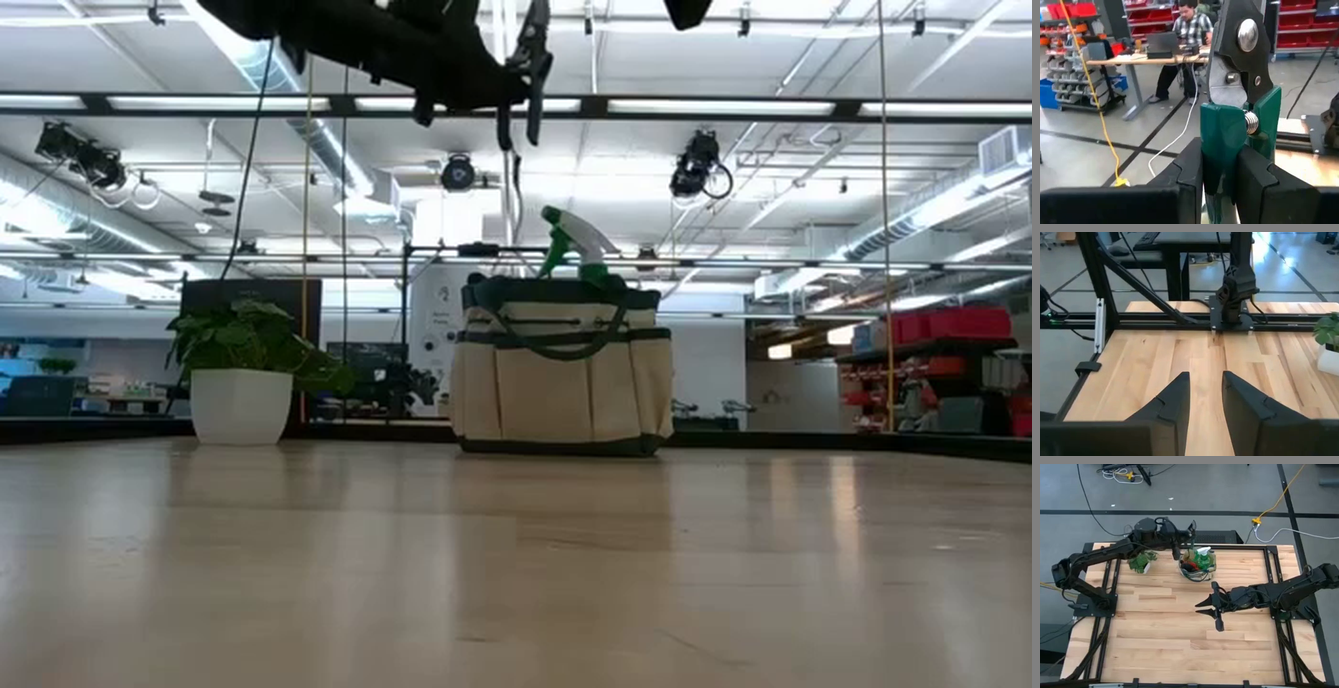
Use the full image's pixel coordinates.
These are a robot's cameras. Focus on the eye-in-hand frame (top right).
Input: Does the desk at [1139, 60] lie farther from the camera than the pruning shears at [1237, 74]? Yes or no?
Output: Yes
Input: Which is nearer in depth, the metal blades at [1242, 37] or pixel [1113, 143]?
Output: The metal blades at [1242, 37]
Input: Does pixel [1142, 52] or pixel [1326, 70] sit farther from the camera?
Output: Pixel [1326, 70]
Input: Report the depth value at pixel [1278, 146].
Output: 0.59 metres
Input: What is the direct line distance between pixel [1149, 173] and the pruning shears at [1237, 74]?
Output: 1.80 metres
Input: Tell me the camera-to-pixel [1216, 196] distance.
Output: 0.09 metres
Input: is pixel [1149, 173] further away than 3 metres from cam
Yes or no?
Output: No
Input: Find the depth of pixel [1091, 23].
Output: 2.43 metres
